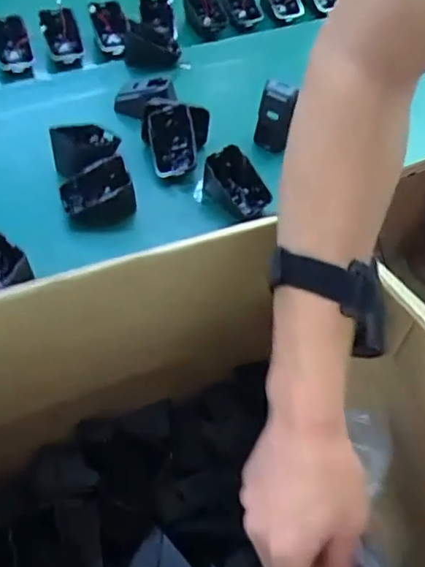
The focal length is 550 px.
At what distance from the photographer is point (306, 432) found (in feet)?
1.07

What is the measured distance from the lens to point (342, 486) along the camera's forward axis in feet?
1.05

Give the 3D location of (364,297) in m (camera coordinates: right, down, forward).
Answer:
(0.094, 0.009, 0.339)

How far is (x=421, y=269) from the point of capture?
143.4 centimetres

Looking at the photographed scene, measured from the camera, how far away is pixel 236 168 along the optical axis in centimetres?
53.7

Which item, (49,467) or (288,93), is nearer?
(49,467)

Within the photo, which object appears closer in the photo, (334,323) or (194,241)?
(334,323)

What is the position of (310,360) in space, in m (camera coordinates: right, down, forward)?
(0.060, 0.047, 0.332)

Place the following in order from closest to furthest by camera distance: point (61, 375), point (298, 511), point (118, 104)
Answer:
point (298, 511), point (61, 375), point (118, 104)

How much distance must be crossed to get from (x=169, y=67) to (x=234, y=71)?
0.274 feet

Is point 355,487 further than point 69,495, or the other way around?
point 69,495

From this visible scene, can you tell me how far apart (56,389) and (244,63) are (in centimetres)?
48.4

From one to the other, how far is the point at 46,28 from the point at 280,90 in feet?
0.99

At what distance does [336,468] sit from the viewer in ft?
1.06

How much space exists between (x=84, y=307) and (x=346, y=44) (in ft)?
0.81

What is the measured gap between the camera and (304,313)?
329 millimetres

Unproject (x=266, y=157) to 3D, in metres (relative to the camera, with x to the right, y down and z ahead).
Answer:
(0.060, -0.138, 0.606)

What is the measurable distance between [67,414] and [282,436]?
243 mm

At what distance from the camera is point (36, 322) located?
391 millimetres

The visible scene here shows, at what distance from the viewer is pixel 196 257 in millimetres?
420

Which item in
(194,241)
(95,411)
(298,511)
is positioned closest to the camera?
(298,511)

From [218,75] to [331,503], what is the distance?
547mm

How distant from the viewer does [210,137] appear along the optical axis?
1.979 feet
